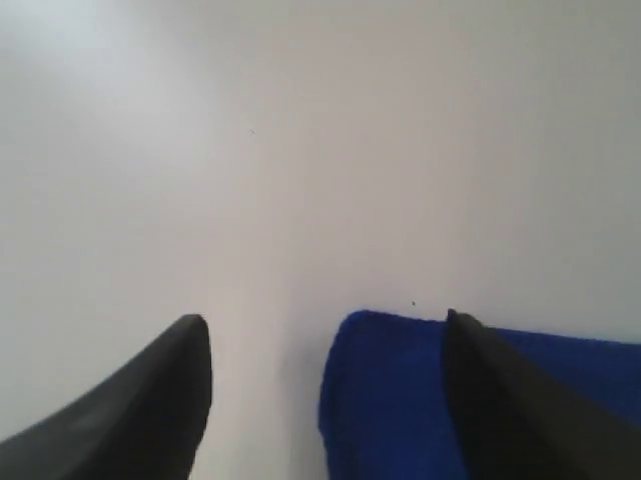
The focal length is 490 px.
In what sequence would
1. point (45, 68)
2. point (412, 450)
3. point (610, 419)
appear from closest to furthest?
point (610, 419)
point (412, 450)
point (45, 68)

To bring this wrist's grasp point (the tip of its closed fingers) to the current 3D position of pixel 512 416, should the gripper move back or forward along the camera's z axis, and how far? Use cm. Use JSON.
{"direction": "back", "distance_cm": 3.9}

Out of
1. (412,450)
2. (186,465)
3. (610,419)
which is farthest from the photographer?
(412,450)

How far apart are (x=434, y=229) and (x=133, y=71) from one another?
145 millimetres

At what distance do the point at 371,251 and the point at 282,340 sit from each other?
0.147 feet

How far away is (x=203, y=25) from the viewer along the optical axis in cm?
21.9

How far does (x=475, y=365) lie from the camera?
9.6 cm

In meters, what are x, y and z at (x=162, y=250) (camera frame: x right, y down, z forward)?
(-0.060, 0.013, 0.190)

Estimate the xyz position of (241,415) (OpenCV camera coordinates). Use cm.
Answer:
(-2.6, 6.7, 16.9)

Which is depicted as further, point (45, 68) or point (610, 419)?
point (45, 68)

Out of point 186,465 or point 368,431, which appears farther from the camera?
point 368,431

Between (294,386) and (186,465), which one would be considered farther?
(294,386)

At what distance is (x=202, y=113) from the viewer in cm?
20.6

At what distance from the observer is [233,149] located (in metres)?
0.199

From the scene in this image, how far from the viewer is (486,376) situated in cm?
9.1

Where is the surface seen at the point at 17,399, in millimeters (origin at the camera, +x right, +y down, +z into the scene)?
(-109, 66, 180)

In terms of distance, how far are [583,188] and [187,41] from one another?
170 millimetres

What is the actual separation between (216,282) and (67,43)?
0.135 m

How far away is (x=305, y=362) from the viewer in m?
0.171

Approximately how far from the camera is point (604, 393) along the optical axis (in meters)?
0.150

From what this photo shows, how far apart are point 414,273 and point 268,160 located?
71 millimetres

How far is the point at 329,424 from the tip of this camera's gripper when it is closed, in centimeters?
5.5

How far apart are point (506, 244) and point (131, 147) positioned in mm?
152

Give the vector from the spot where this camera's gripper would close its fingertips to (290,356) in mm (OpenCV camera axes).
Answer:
(-11, 17, 53)

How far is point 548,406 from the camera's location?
0.252 feet

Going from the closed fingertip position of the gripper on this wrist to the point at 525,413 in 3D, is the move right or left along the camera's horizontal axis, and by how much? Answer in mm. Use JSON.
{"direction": "right", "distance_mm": 30}

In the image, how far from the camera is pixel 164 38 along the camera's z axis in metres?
0.220
